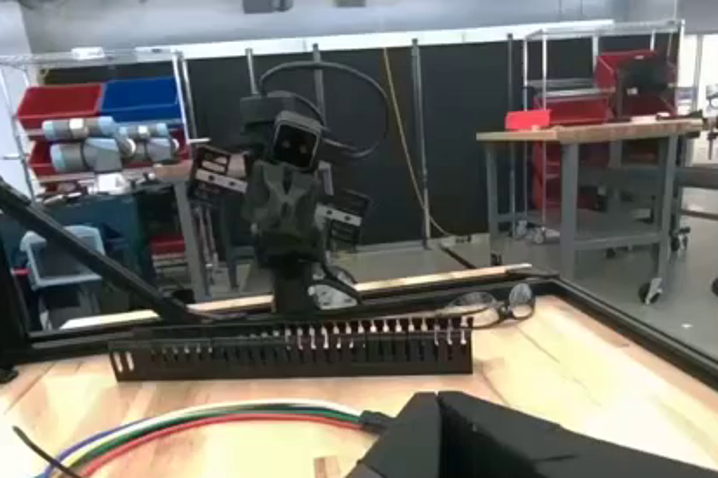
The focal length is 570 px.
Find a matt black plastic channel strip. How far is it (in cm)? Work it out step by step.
Location: (407, 346)
Opposite edges: (110, 352), (470, 344)
Apparent span = √((470 − 110)² + (352 − 344)²) = 360 px
Actual span ≈ 40.5 cm
Distance from the camera = focal length × actual span ÷ apparent span = 570 × 40.5 ÷ 360 = 64.1 cm
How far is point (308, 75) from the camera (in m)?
4.483
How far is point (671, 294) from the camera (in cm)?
329.9
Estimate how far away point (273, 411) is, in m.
0.527
